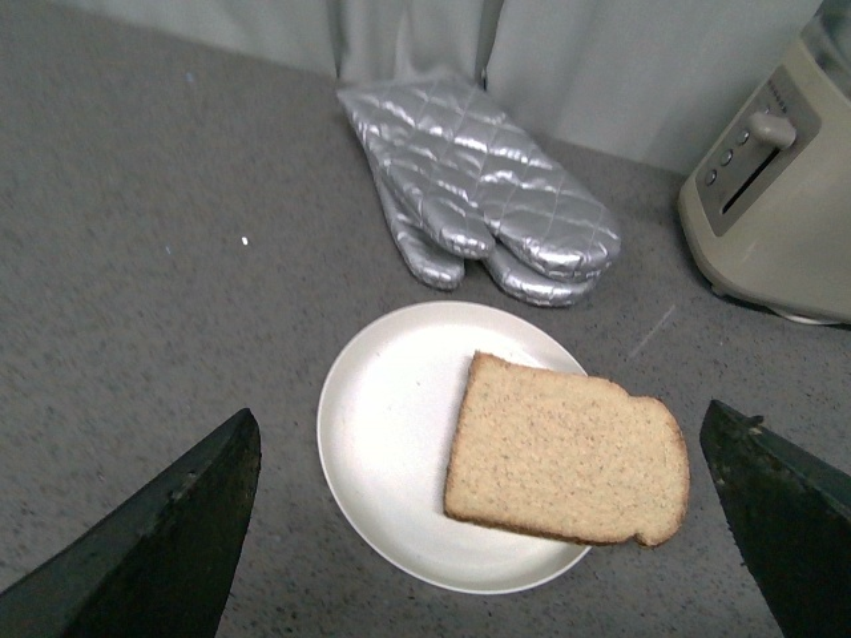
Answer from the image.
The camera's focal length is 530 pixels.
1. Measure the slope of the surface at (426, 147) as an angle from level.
roughly 6 degrees
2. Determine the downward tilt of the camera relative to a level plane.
roughly 50 degrees
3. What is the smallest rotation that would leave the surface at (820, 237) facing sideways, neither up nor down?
roughly 0 degrees
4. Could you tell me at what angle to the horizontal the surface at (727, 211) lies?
roughly 90 degrees
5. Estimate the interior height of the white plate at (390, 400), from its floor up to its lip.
roughly 0.6 inches
